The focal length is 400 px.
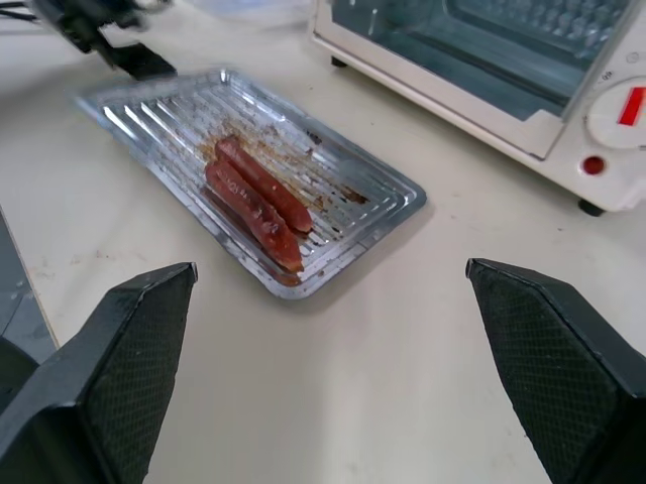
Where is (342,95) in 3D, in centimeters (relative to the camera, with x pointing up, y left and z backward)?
(15.5, -2.6, -42.1)

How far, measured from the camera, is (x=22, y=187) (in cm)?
27.0

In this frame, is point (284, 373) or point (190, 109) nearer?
point (284, 373)

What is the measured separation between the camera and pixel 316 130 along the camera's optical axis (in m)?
0.335

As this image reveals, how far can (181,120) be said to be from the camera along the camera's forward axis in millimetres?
330

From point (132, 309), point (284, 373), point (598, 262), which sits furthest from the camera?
point (598, 262)

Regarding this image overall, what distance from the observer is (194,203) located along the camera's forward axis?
260 millimetres

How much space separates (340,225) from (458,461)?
149 millimetres

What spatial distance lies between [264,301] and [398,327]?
0.075 meters

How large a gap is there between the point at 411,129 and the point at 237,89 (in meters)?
0.170

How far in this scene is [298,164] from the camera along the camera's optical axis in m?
0.310

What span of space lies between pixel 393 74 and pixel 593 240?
0.708 ft

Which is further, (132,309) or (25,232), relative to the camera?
(25,232)

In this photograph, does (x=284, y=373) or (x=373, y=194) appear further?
(x=373, y=194)

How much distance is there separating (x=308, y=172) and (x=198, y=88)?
0.150 metres

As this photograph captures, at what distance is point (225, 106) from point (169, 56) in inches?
5.62

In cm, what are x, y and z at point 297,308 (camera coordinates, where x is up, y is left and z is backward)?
(-3.7, 1.1, -22.2)

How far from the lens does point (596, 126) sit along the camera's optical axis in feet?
0.873

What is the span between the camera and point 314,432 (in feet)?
0.577

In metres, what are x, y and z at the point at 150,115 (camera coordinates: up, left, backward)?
(0.105, 0.139, -0.328)

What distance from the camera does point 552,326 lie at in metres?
0.070

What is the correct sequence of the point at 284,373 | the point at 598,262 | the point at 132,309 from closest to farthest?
the point at 132,309 < the point at 284,373 < the point at 598,262

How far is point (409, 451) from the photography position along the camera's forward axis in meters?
0.172
